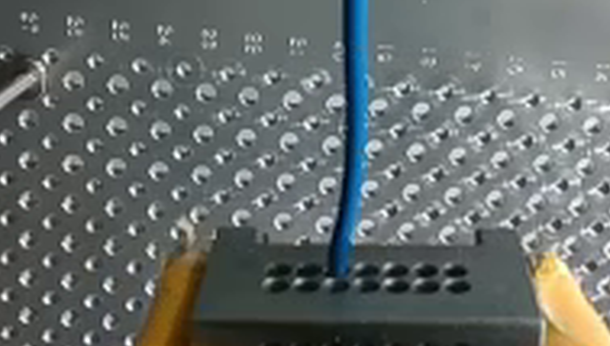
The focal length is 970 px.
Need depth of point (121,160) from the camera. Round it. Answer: 18 inches.
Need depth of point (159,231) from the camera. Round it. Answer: 18 inches.
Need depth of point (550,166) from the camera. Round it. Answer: 18 inches.
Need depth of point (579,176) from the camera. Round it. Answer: 18 inches.
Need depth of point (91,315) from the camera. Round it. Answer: 19 inches.
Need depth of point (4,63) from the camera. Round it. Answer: 18 inches.
